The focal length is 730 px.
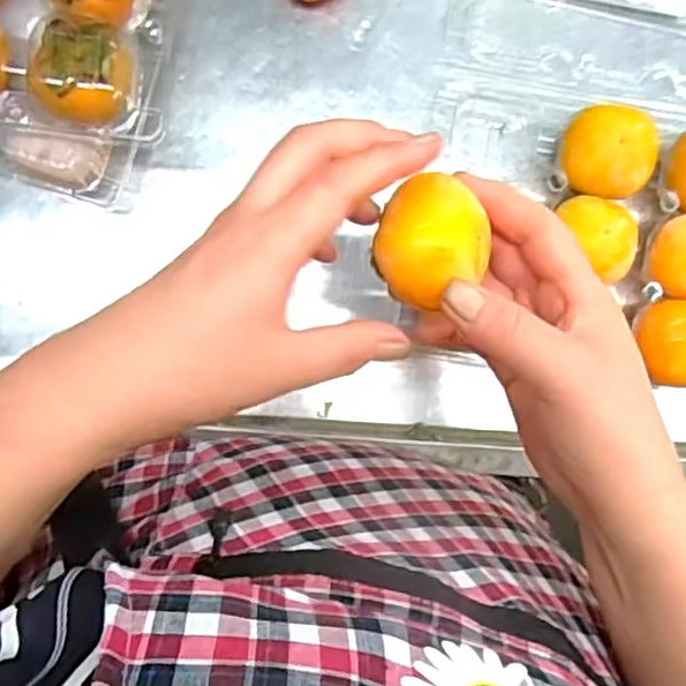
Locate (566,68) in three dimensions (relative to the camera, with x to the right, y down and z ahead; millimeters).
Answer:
(143, -176, 476)

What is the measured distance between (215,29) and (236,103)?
0.159ft

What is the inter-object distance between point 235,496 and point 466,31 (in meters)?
0.33

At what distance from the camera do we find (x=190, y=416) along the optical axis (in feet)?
0.86

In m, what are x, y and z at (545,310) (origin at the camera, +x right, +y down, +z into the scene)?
(0.087, -0.014, 0.316)

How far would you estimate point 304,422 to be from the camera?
1.561 feet

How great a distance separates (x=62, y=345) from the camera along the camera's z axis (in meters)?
0.27

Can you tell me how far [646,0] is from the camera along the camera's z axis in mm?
480

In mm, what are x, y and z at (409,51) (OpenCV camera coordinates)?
(42, -186, 472)

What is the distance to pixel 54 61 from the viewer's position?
1.206 ft

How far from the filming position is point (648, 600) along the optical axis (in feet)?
0.99

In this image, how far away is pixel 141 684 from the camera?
0.573 feet

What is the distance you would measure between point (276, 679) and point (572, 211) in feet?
1.16

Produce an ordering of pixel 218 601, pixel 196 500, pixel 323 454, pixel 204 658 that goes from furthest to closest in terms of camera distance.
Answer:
pixel 323 454 → pixel 196 500 → pixel 218 601 → pixel 204 658

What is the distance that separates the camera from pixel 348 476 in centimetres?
36.5

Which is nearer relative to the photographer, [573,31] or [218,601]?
[218,601]

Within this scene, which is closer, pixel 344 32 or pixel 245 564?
pixel 245 564

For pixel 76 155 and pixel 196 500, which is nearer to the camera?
pixel 196 500

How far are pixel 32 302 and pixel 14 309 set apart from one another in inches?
0.47

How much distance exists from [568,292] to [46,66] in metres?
0.28

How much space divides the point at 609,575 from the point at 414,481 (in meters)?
0.10

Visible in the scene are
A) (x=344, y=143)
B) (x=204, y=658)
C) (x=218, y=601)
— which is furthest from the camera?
(x=344, y=143)

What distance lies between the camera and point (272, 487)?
34.9 cm
